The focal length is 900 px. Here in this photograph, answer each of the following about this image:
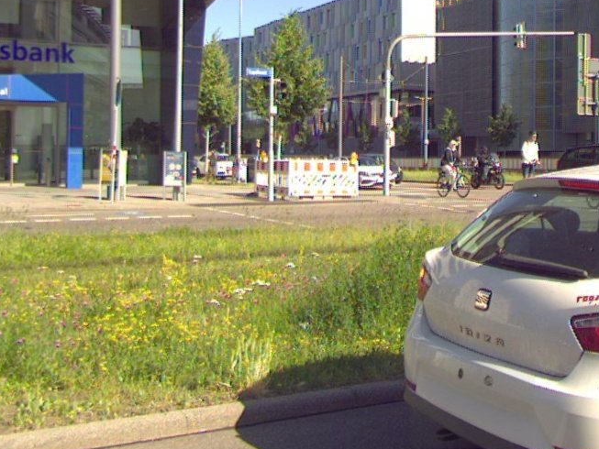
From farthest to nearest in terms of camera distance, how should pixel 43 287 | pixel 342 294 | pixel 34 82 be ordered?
pixel 34 82
pixel 43 287
pixel 342 294

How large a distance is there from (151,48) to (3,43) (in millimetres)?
5492

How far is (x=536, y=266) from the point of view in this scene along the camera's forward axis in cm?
337

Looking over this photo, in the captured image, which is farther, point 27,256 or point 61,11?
point 61,11

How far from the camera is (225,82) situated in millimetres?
47252

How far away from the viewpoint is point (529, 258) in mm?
3474

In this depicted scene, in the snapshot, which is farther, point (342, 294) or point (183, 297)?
point (183, 297)

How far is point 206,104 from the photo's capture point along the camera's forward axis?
46796 millimetres

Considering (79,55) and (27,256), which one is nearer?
(27,256)

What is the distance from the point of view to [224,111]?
47.1 metres

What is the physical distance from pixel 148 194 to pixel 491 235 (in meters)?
20.2

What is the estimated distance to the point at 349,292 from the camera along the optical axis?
632 centimetres

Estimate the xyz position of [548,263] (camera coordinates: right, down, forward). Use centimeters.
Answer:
(94, 14, 335)

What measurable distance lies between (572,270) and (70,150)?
99.9 feet

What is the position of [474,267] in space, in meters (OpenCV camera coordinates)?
(0.71, 0.17, 3.63)

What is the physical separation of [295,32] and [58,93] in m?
10.8

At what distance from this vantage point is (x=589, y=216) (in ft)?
11.6

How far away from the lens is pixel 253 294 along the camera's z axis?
306 inches

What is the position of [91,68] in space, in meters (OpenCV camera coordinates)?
(-8.09, -5.91, 35.73)

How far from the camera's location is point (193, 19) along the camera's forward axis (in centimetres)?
3303

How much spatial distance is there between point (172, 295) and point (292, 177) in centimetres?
2053

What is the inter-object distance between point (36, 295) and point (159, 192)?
676 inches

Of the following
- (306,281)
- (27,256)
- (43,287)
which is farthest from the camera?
(27,256)
